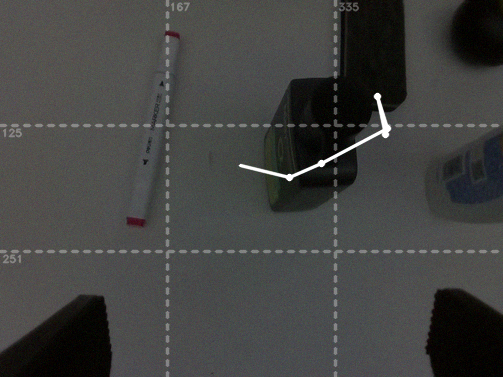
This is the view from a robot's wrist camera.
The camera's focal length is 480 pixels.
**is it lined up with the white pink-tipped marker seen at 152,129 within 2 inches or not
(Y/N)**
N

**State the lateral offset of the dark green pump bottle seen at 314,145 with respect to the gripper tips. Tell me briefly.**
It comes to 1.1 inches right.

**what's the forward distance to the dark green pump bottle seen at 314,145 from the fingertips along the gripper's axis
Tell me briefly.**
Roughly 5.6 inches.

